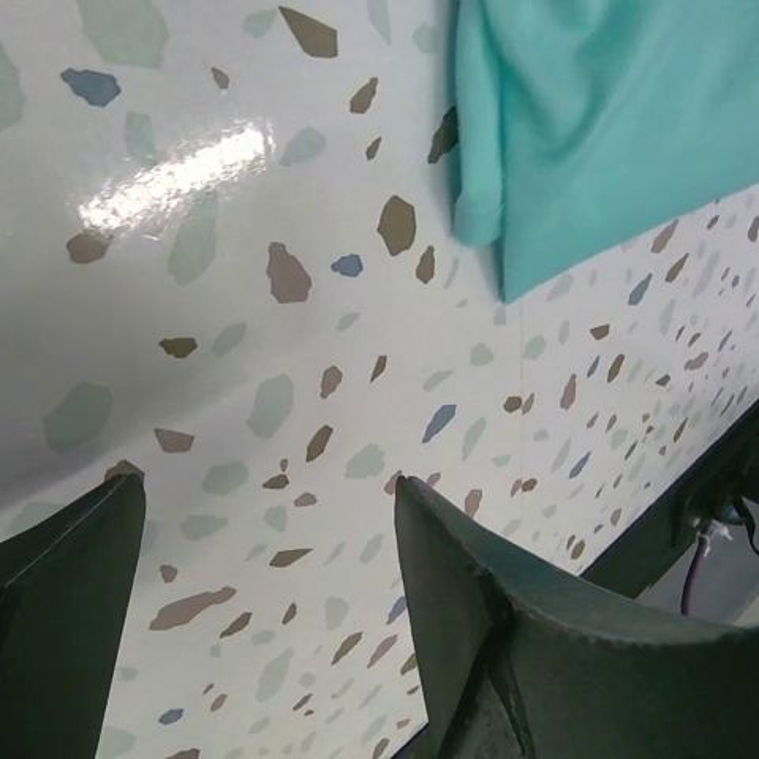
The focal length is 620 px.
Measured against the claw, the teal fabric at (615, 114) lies right.
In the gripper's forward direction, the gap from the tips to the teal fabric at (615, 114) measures eighty-five millimetres.
